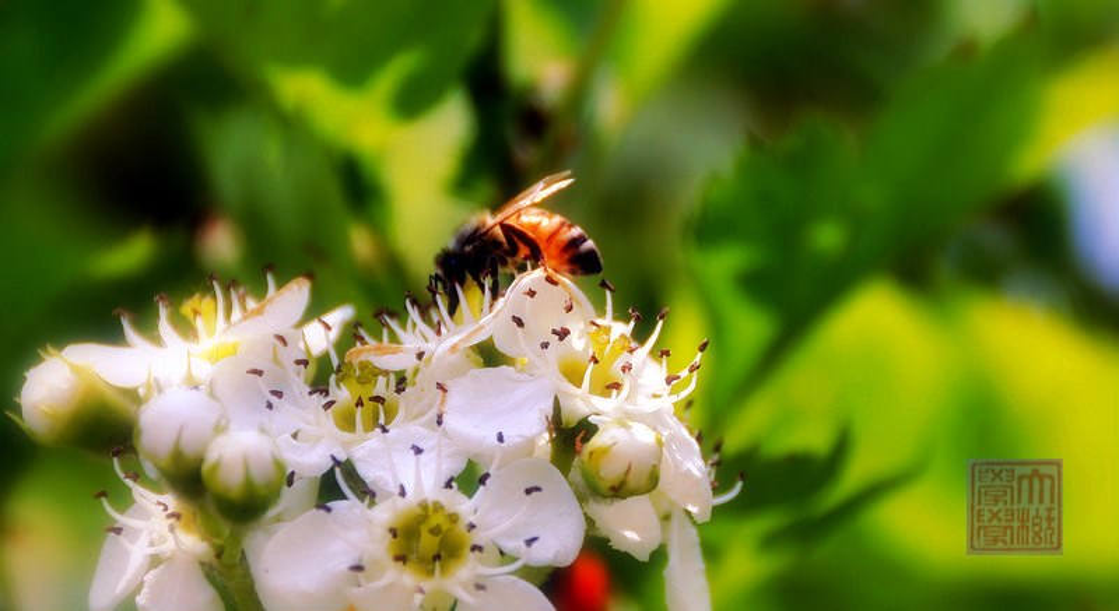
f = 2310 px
What's the bee near column 516, row 242's width? In meters, please.

Around 0.005 m

Need the white flower near column 213, row 337's length. In meters, please.

Around 0.022 m

How far is the white flower near column 213, row 337 to the flower bud near column 74, row 407? In meters, please.

Around 0.015 m

For the log: distance between the flower petal near column 407, row 460 and the bee near column 516, row 242? In meters, please.

Around 0.025 m

